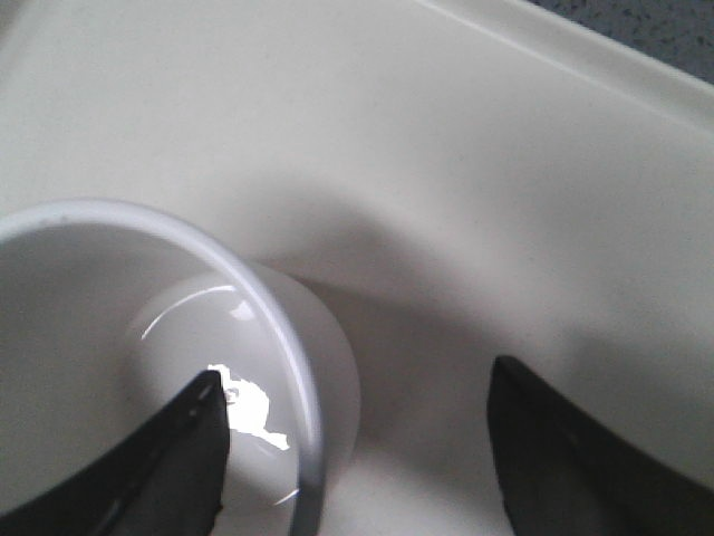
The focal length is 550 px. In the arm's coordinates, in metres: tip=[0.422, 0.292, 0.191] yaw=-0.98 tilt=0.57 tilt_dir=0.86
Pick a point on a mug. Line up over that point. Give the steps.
Mug: at (268, 302)
Going straight down, the gripper lands at: (398, 389)
Gap right in the picture ≈ -0.014 m
Gap up in the picture ≈ 0.020 m
Picture right, in the arm's axes = (cos(yaw), sin(yaw)) = (cos(-0.98), sin(-0.98)) = (0.557, -0.830)
Picture up, in the arm's axes = (-sin(yaw), cos(yaw)) = (0.830, 0.557)
Move = gap right · picture right + gap up · picture up = -0.014 · (0.557, -0.830) + 0.020 · (0.830, 0.557) = (0.009, 0.023) m
New position = tip + move = (0.422, 0.292) + (0.009, 0.023) = (0.431, 0.315) m
Distance to move = √(0.009² + 0.023²) = 0.025 m
Lined up to begin with (within 0.02 m)? 0.025 ≥ 0.02, so no
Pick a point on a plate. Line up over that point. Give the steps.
Plate: at (445, 135)
Going straight down, the gripper lands at: (398, 389)
Gap right in the picture ≈ 0.019 m
Gap up in the picture ≈ 0.082 m
Picture right, in the arm's axes = (cos(yaw), sin(yaw)) = (cos(-0.98), sin(-0.98)) = (0.557, -0.830)
Picture up, in the arm's axes = (-sin(yaw), cos(yaw)) = (0.830, 0.557)
Move = gap right · picture right + gap up · picture up = 0.019 · (0.557, -0.830) + 0.082 · (0.830, 0.557) = (0.079, 0.030) m
New position = tip + move = (0.422, 0.292) + (0.079, 0.030) = (0.501, 0.322) m
Distance to move = √(0.079² + 0.030²) = 0.085 m
Lined up to begin with (within 0.02 m)? 0.085 ≥ 0.02, so no
